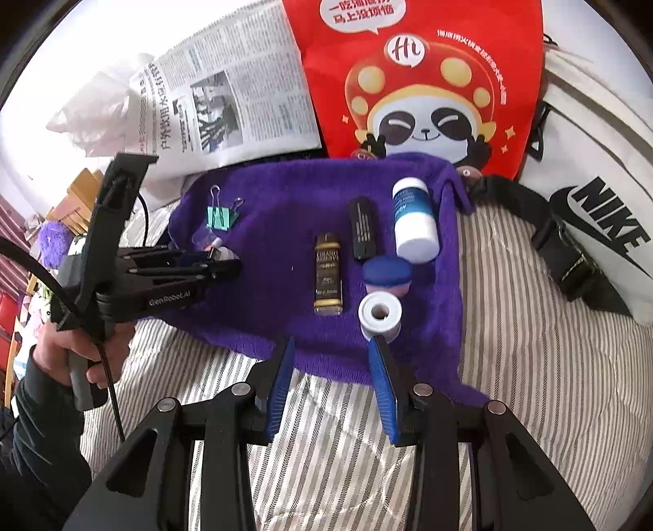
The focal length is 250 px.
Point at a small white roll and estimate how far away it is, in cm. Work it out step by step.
Position in the image: (379, 310)
Edges: (358, 314), (401, 318)
Size in pixels = sqrt((401 - 358)^2 + (318 - 314)^2) = 43 px
Physical size ≈ 2.8 cm
Distance from the camera = focal length * physical size / size in pixels = 250 * 2.8 / 43 = 16.3 cm
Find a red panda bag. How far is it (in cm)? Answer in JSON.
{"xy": [436, 78], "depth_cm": 15.6}
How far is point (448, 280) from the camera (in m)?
0.164
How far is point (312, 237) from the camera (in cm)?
24.7
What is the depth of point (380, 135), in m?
0.227
